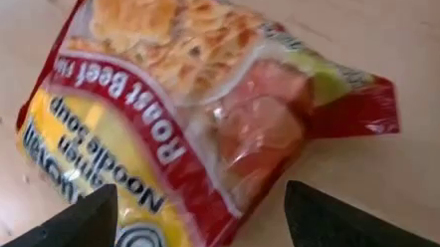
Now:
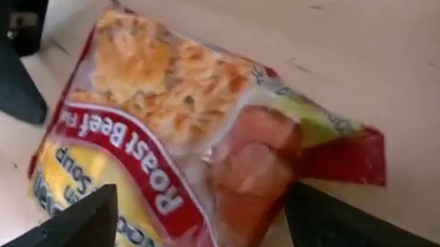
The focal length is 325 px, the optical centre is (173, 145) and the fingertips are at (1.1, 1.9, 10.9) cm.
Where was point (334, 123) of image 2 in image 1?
[347, 77]
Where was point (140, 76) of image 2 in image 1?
[143, 25]
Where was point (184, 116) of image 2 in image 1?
[190, 67]
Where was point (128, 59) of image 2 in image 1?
[130, 7]
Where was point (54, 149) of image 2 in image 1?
[47, 99]
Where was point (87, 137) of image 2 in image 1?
[83, 87]
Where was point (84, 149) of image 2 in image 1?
[80, 99]
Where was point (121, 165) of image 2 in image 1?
[121, 116]
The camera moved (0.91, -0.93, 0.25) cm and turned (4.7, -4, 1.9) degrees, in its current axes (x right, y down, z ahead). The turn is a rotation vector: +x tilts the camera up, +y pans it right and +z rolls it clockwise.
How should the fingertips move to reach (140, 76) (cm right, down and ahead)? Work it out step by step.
In image 1: (143, 25)
Lens distortion: small
With the camera's turn undone = (143, 25) rotated by (-4.7, 4, -1.9) degrees = (163, 56)
Shift in x = 163 - 140 = 23 px
Pixels from centre = 163 - 173 = -10 px
Depth = (focal length * move right - pixels from centre * move ahead) / shift = (325 * 0.91 - (-10) * 0.25) / 23 = (295.75 - (-2.5)) / 23 = 298.25 / 23 = 13.0 cm
Right of the camera = (x - centre x) * depth / focal length = (140 - 173) * 13.0 / 325 = -1.3 cm
Down from the camera = (y - centre y) * depth / focal length = (76 - 145) * 13.0 / 325 = -2.8 cm
Offset = (right, down, depth) - fingertips = (-1.3, -2.8, 13.0) - (1.1, 1.9, 10.9) = (-2.4, -4.7, 2.1) cm
Between the fingers? no
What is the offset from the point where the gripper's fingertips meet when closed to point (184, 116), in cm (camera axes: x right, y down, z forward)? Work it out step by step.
In image 1: (190, 67)
Lens distortion: small
With the camera's turn undone = (190, 67) rotated by (-4.7, 4, -1.9) degrees = (210, 93)
Shift in x = 210 - 184 = 26 px
Pixels from centre = 210 - 173 = 37 px
Depth = (focal length * move right - pixels from centre * move ahead) / shift = (325 * 0.91 - 37 * 0.25) / 26 = (295.75 - 9.25) / 26 = 286.5 / 26 = 11.0 cm
Right of the camera = (x - centre x) * depth / focal length = (184 - 173) * 11.0 / 325 = 0.4 cm
Down from the camera = (y - centre y) * depth / focal length = (116 - 145) * 11.0 / 325 = -1.0 cm
Offset = (right, down, depth) - fingertips = (0.4, -1.0, 11.0) - (1.1, 1.9, 10.9) = (-0.7, -2.9, 0.1) cm
Between the fingers? no
